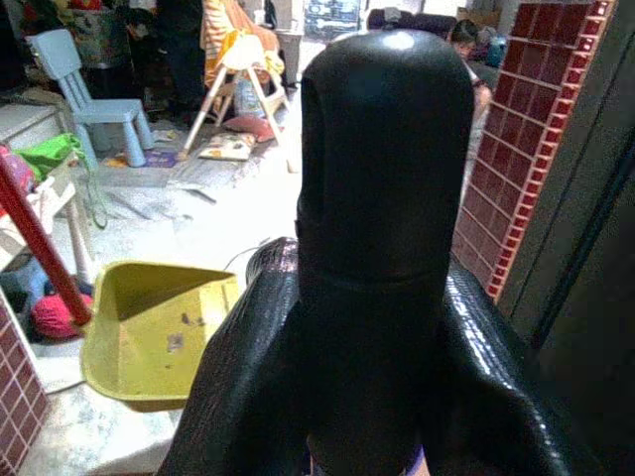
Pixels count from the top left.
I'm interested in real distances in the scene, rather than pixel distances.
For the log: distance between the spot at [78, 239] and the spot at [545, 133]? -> 118.8 centimetres
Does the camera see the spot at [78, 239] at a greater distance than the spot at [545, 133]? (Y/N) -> Y
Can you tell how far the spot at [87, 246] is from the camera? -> 120.2 centimetres
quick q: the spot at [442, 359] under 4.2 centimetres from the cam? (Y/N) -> N
